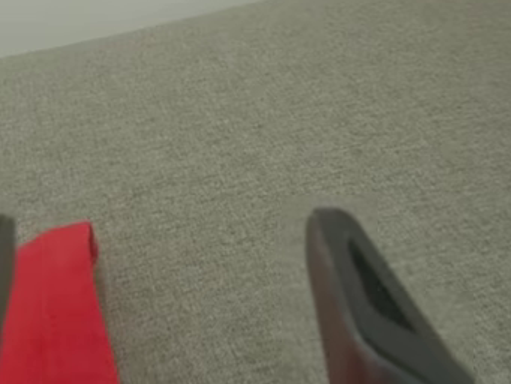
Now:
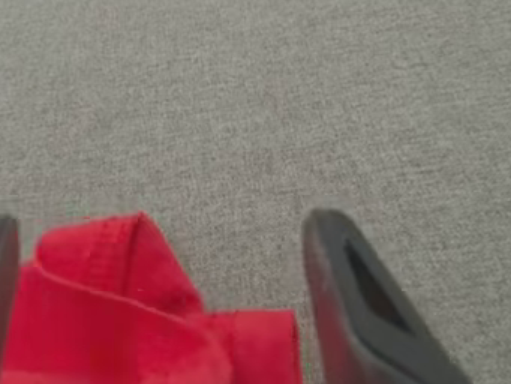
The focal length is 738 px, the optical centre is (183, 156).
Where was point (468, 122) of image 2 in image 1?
[298, 306]
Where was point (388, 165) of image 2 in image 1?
[223, 364]
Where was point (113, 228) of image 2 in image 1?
out of view
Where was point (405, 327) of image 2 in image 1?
on the gripper
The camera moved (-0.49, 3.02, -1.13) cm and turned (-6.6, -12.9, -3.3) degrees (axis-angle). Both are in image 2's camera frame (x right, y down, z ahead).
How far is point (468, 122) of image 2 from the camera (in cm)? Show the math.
Match in image 1: (298, 306)
Lens distortion: small
Corrected for the turn = (298, 306) rotated by (6.6, 12.9, 3.3) degrees = (467, 237)
Disparity in y = 237 − 122 = 115 px
Pixels from centre = 237 − 156 = 81 px
Depth = (focal length × move down − pixels from centre × move ahead) ÷ disparity = (738 × 3.02 − 81 × (-1.13)) ÷ 115 = (2228.76 − (-91.53)) ÷ 115 = 2320.29 ÷ 115 = 20.2 cm
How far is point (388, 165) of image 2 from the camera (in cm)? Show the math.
Match in image 1: (223, 364)
Lens distortion: small
Corrected for the turn = (223, 364) rotated by (6.6, 12.9, 3.3) degrees = (381, 287)
Disparity in y = 287 − 165 = 122 px
Pixels from centre = 287 − 156 = 131 px
Depth = (focal length × move down − pixels from centre × move ahead) ÷ disparity = (738 × 3.02 − 131 × (-1.13)) ÷ 122 = (2228.76 − (-148.03)) ÷ 122 = 2376.79 ÷ 122 = 19.5 cm
